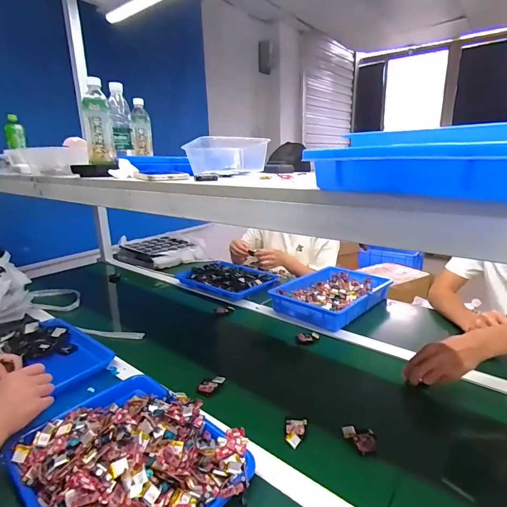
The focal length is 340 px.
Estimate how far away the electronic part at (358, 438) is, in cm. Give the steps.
Endpoints: (343, 438), (375, 438)
Actual size ≈ 5.3 cm
Apparent size = 375 − 343 = 32 px
Depth = focal length × actual size / apparent size = 340 × 5.3 / 32 = 56.3 cm
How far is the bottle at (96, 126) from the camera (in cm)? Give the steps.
Endpoints: (91, 76), (103, 164)
Actual size ≈ 21.4 cm
Apparent size = √((103 − 91)² + (164 − 76)²) = 89 px
Depth = focal length × actual size / apparent size = 340 × 21.4 / 89 = 81.8 cm
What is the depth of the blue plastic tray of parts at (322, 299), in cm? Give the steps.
Endpoints: (282, 314), (389, 279)
Actual size ≈ 36.7 cm
Apparent size = √((389 − 282)² + (314 − 279)²) = 113 px
Depth = focal length × actual size / apparent size = 340 × 36.7 / 113 = 110.4 cm
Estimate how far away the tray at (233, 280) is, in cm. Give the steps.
Endpoints: (175, 275), (278, 280)
Actual size ≈ 38.9 cm
Apparent size = √((278 − 175)² + (280 − 275)²) = 103 px
Depth = focal length × actual size / apparent size = 340 × 38.9 / 103 = 128.4 cm
